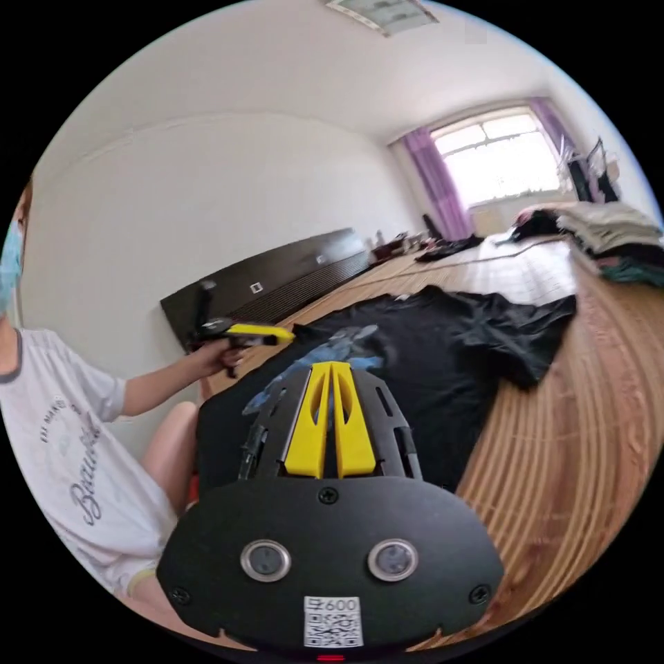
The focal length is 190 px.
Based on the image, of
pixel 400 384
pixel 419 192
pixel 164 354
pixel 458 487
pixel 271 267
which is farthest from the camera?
pixel 419 192

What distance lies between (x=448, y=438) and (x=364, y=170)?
4.063 meters

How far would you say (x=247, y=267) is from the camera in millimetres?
1737

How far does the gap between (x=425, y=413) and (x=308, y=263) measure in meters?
2.109

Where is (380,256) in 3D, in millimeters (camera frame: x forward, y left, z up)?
(2661, -740, 1237)

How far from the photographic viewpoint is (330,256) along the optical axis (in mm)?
2260

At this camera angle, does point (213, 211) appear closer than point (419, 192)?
Yes

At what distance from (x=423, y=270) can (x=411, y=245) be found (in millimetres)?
1776

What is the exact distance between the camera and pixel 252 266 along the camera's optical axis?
1766mm

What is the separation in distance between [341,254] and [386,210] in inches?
64.40

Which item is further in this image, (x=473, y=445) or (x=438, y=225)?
(x=438, y=225)

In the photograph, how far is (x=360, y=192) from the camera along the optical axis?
2621 millimetres

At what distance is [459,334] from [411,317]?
0.706ft

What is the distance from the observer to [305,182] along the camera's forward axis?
6.809ft

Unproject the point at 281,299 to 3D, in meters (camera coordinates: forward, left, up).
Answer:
(1.896, 0.487, 0.423)

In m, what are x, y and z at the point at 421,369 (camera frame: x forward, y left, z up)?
(0.371, -0.186, -0.056)

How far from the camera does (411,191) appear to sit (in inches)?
134.34

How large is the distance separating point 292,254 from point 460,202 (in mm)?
3543

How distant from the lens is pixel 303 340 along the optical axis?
0.809 metres

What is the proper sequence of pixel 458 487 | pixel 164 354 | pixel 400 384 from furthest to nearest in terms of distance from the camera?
pixel 164 354
pixel 400 384
pixel 458 487

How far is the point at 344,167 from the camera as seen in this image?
2.435 m

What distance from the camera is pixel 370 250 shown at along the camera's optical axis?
270.1 centimetres

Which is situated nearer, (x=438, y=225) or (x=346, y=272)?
(x=346, y=272)
